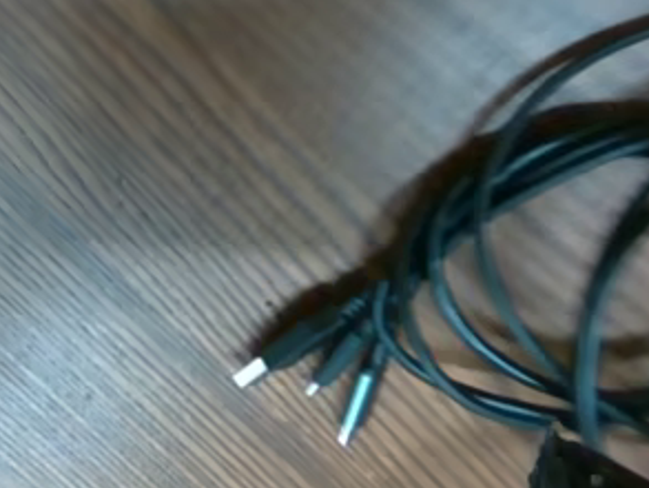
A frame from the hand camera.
What depth would a depth sensor at the camera report for pixel [402, 393] (cm)? Roughly is fine. Number only. Answer: 25
Range to pixel [590, 378] (cm)? Roughly is fine. Number only. Answer: 23
Less than 10 cm from the camera: is that where pixel [286, 273] is? Answer: No.
how far away is pixel [364, 89] from the camera in this shot
[cm] Roughly is fine. Number only. Answer: 21
